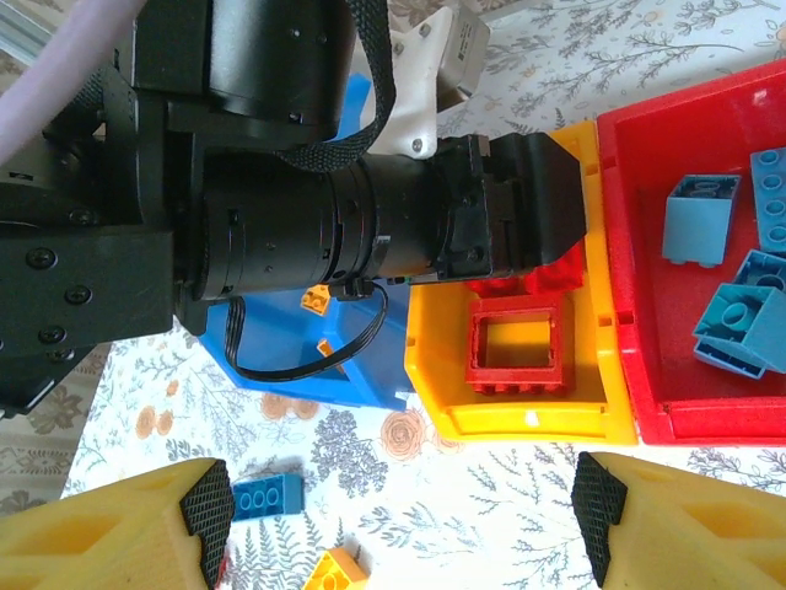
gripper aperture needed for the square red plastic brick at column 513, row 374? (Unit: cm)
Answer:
Probably around 6.6 cm.
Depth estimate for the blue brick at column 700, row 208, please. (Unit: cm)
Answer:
Maybe 26.6 cm.
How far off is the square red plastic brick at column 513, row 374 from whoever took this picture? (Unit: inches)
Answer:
Estimated at 11.8 in.
